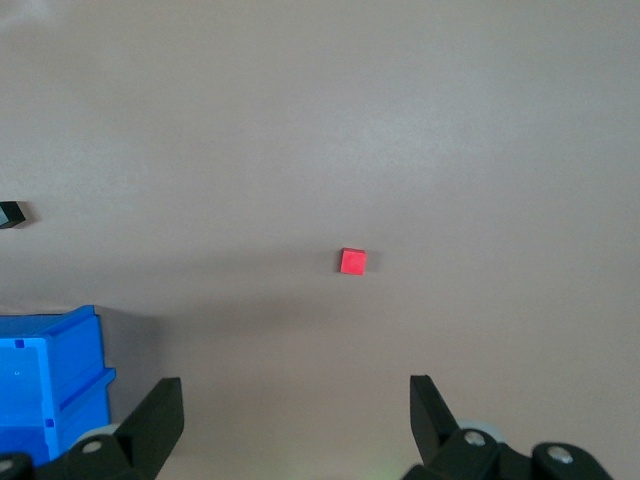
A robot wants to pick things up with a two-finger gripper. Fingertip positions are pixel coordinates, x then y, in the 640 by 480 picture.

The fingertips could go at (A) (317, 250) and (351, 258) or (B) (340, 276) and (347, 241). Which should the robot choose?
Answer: B

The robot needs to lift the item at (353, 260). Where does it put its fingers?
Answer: [[335, 257], [370, 262]]

